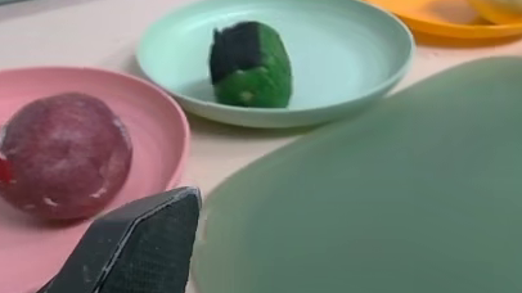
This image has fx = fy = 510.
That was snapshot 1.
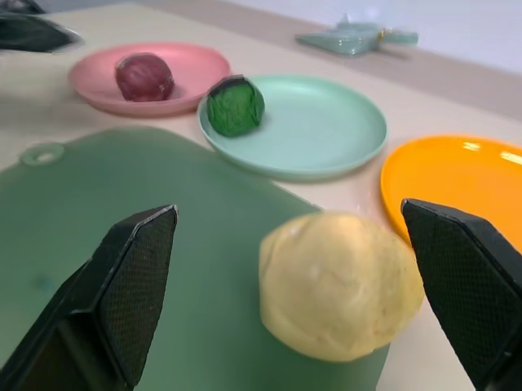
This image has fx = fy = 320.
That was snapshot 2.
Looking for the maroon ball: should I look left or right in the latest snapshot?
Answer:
Left.
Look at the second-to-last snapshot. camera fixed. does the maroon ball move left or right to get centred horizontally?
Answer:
Right.
